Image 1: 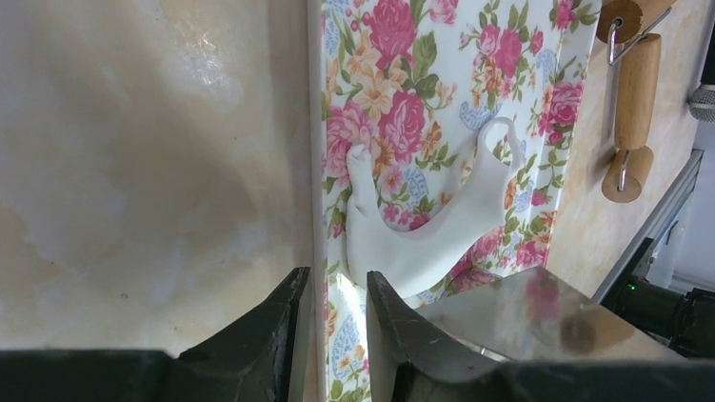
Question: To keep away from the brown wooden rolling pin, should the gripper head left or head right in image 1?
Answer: left

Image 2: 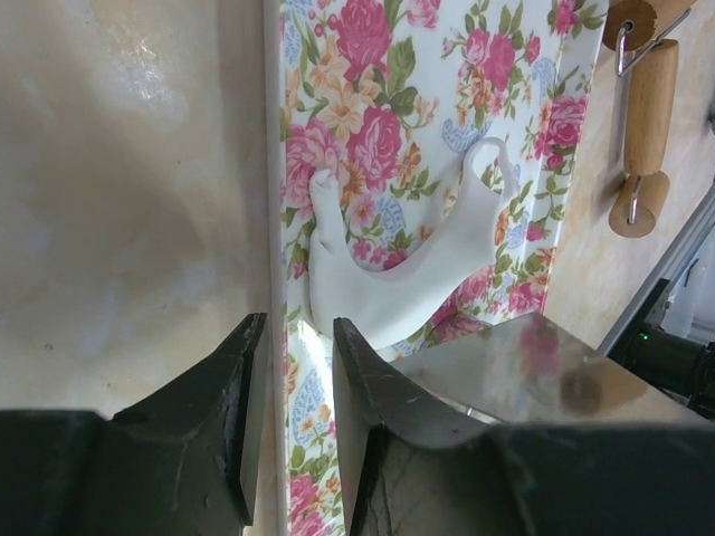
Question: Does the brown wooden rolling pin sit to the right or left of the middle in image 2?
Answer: right

